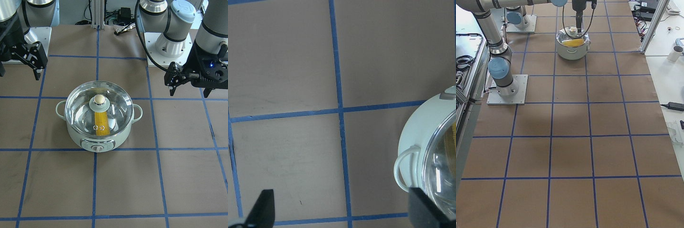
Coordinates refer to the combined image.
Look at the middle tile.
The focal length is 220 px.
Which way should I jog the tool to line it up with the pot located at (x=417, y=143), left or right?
right

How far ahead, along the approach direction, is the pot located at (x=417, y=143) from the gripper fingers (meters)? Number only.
0.19

